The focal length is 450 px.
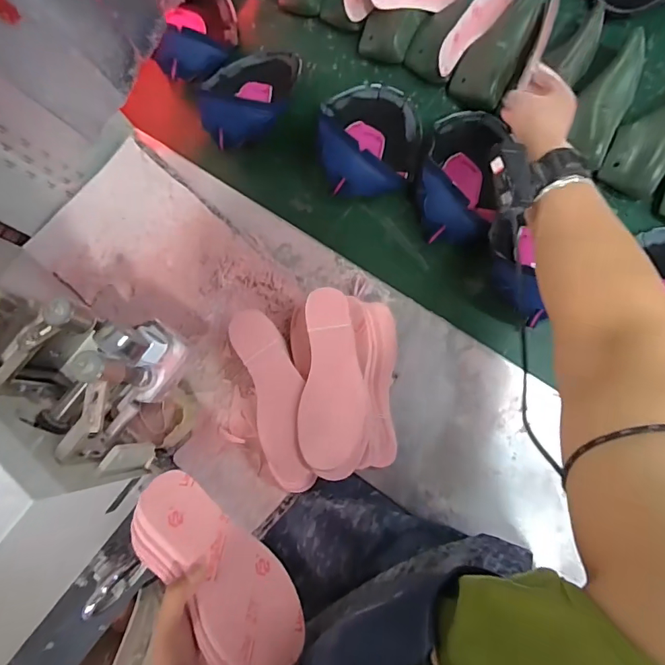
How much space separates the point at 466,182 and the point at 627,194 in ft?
0.757

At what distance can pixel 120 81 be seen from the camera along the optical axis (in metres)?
0.669

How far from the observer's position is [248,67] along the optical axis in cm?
75.0

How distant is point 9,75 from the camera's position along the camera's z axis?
54.9 cm

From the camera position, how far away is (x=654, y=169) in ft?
2.011

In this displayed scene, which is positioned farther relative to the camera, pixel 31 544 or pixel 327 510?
pixel 327 510

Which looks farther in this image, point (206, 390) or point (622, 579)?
point (206, 390)

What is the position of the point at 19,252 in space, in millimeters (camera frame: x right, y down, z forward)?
(-449, -114, 650)

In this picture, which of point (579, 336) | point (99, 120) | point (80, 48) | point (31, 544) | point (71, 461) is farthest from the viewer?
point (99, 120)

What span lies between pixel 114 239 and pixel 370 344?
0.431 m

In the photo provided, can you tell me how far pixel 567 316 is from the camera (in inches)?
14.56

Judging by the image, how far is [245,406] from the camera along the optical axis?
627 mm

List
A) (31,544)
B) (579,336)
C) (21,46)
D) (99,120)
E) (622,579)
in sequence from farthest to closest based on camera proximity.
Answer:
(99,120), (21,46), (31,544), (579,336), (622,579)

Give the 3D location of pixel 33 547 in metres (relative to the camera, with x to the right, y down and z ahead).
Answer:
(-0.271, 0.195, 0.412)

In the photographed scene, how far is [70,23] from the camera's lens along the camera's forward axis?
0.571 meters

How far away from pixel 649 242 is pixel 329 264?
0.444m

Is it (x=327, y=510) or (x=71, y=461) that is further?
(x=327, y=510)

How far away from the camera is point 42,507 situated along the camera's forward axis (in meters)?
0.378

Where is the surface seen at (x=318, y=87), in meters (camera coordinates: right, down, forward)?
(-0.024, -0.406, 0.752)

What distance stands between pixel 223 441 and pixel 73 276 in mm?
345

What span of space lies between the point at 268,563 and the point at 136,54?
722 millimetres

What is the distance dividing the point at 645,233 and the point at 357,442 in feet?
1.616

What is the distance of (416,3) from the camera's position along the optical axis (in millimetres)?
701
